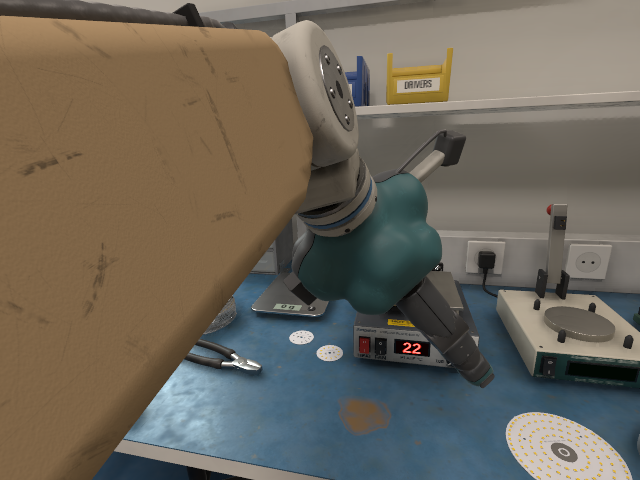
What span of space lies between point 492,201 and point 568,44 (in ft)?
1.330

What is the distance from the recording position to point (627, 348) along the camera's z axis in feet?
1.685

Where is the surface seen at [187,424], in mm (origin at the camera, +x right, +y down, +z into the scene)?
(-186, 258, 477)

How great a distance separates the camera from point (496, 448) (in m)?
0.423

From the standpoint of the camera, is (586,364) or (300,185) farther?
(586,364)

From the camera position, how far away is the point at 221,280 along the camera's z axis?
0.082 meters

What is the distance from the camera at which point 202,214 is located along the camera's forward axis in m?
0.080

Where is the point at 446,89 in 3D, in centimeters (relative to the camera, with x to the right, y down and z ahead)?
(25.9, -30.9, 69.8)

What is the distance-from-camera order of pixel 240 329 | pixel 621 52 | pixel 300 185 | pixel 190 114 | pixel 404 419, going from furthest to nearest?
pixel 621 52 → pixel 240 329 → pixel 404 419 → pixel 300 185 → pixel 190 114

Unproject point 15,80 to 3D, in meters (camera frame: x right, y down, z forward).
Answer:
(-0.045, -0.024, 0.050)

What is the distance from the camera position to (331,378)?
55.6 centimetres

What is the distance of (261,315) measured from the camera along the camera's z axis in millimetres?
763

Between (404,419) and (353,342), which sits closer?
(404,419)

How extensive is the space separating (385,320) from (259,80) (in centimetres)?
52.3

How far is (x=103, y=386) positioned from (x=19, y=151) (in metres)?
0.037

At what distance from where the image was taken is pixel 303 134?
0.480 ft

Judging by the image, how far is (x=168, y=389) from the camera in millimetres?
546

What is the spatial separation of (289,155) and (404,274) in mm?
145

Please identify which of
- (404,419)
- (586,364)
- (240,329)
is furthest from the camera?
(240,329)

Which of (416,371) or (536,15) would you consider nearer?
(416,371)

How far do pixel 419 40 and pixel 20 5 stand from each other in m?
1.006

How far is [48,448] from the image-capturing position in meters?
0.045
